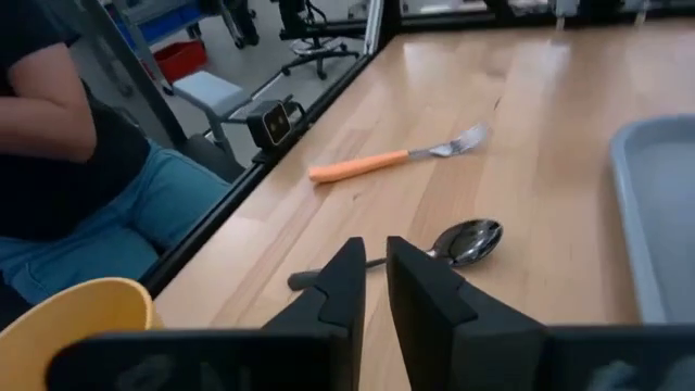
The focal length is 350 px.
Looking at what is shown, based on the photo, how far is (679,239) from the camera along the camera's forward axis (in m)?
0.26

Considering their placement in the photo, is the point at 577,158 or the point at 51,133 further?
the point at 51,133

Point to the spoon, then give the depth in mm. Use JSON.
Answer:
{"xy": [467, 241], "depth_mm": 276}

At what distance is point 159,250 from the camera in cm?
75.2

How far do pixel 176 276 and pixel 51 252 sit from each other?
555 mm

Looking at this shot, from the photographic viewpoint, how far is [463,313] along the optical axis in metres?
0.06

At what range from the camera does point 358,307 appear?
0.07 meters

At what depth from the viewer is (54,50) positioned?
22.66 inches

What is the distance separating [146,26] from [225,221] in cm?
343.8

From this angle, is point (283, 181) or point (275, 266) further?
point (283, 181)

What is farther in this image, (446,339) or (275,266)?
(275,266)

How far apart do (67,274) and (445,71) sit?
0.78 meters

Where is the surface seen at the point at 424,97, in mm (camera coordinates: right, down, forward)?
(109, -136, 498)

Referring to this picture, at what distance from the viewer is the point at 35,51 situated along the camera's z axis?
55.3 centimetres

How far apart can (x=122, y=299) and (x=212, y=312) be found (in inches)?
4.58

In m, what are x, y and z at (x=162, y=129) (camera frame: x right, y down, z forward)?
(-0.599, -0.208, 1.142)

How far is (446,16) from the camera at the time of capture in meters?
0.70

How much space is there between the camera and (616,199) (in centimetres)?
29.7
